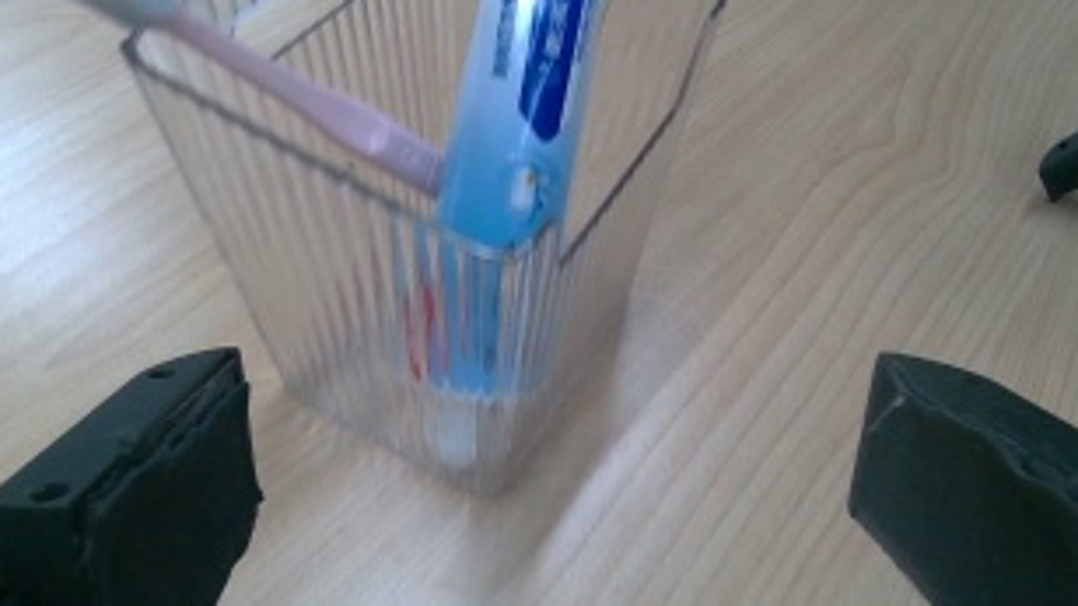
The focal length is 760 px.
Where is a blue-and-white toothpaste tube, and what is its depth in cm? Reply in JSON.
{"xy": [526, 82], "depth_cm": 16.6}
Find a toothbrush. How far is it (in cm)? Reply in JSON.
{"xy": [355, 117], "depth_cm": 18.4}
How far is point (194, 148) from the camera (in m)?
0.168
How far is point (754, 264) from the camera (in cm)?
27.8
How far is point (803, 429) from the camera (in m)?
0.239
